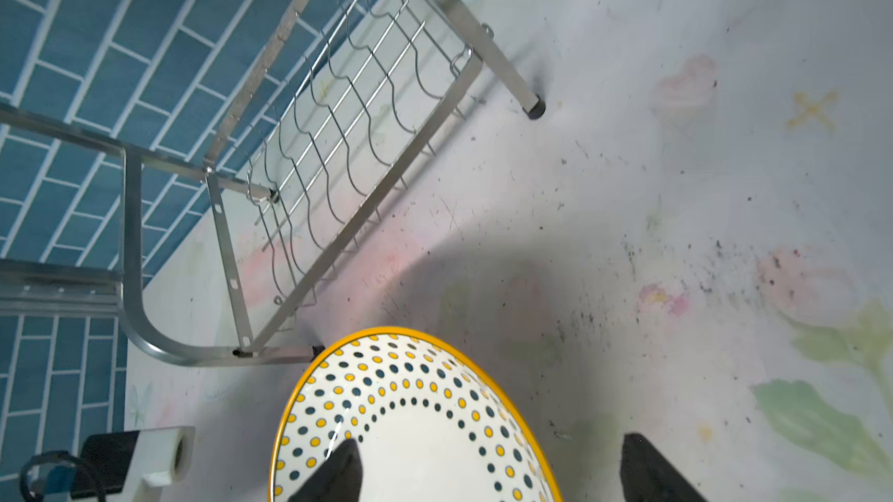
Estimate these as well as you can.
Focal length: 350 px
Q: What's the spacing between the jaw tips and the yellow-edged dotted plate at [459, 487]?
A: 15.0 cm.
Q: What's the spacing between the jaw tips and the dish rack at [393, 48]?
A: 42.1 cm.
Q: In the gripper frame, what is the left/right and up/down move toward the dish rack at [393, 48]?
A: 10.8 cm left; 10.1 cm up.
